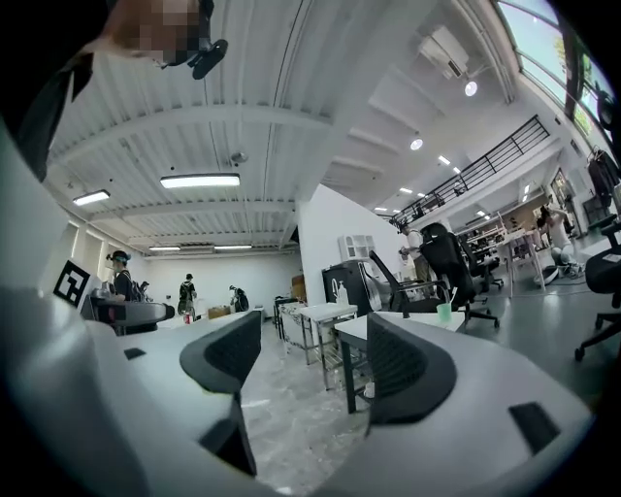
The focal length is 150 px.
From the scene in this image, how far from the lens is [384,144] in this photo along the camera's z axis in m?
5.211

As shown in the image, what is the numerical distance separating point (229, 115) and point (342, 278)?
2.361m

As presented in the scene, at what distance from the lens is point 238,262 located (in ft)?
16.608

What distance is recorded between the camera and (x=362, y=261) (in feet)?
7.049

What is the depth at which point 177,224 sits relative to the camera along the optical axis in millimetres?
3114

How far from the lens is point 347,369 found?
0.829m

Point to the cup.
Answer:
(443, 312)

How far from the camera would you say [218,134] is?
1.369m

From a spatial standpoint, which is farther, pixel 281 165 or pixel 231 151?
pixel 281 165

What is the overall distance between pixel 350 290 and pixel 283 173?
81.90 inches

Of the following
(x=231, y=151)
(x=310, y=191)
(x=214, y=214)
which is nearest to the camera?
(x=231, y=151)

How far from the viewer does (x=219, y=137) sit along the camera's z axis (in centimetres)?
141.0

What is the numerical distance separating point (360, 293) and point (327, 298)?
1.954ft

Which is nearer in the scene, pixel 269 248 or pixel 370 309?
pixel 370 309

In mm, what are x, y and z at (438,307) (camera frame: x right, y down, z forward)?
(606, 299, 539)

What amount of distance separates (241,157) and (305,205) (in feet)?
4.830

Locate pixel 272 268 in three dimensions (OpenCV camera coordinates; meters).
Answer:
(-1.441, 0.900, 5.370)

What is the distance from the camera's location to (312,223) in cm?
265.7
